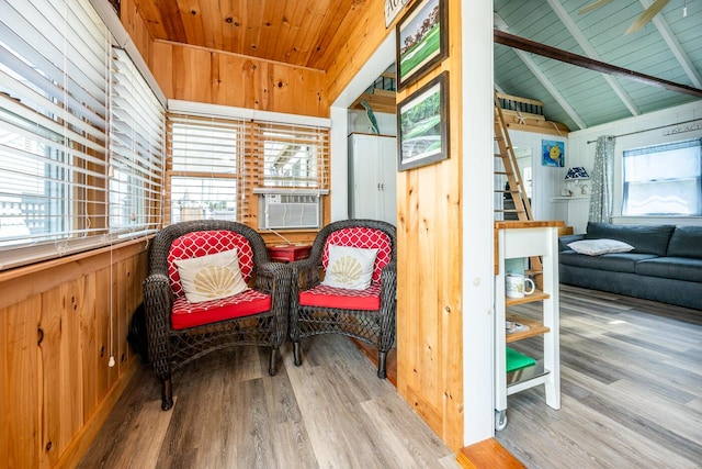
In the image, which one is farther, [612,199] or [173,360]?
[612,199]

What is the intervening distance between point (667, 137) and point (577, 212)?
1.53 m

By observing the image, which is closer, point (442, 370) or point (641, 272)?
point (442, 370)

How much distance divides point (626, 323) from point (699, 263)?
1.29 meters

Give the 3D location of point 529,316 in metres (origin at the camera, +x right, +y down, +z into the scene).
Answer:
(1.72, 0.79, 2.91)

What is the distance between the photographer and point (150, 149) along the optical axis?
222 cm

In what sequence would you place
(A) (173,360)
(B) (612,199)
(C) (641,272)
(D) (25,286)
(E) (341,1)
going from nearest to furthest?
1. (D) (25,286)
2. (A) (173,360)
3. (E) (341,1)
4. (C) (641,272)
5. (B) (612,199)

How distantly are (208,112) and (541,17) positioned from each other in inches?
172

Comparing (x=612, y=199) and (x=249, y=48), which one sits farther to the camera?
(x=612, y=199)

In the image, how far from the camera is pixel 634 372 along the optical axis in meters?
1.88

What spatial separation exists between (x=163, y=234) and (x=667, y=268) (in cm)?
491

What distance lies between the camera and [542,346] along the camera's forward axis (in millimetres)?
2250

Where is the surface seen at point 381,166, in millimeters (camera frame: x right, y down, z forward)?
(322, -725, 3217)

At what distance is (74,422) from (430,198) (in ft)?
5.88

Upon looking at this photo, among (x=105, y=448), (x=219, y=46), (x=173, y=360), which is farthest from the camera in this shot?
(x=219, y=46)

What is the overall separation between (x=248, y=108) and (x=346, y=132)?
0.96m

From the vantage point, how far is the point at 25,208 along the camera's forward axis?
42.3 inches

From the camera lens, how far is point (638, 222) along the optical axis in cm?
461

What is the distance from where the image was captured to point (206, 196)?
270 centimetres

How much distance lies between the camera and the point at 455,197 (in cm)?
125

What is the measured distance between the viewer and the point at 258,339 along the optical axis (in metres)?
2.00

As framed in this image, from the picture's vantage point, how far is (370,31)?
2037 mm

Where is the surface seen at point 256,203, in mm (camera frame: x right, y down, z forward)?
(-893, -289, 2840)
